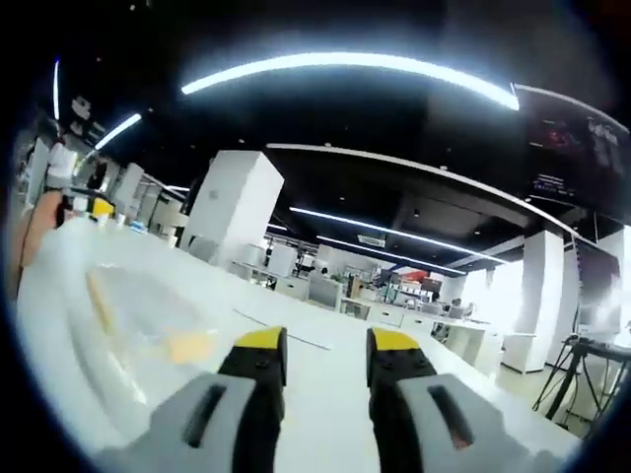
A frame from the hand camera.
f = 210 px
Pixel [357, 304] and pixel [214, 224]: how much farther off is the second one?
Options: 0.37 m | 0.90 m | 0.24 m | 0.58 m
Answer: 0.58 m
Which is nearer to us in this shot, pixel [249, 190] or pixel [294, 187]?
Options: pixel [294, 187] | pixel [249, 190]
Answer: pixel [249, 190]
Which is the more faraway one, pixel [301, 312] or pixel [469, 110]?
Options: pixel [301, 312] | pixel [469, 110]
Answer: pixel [469, 110]
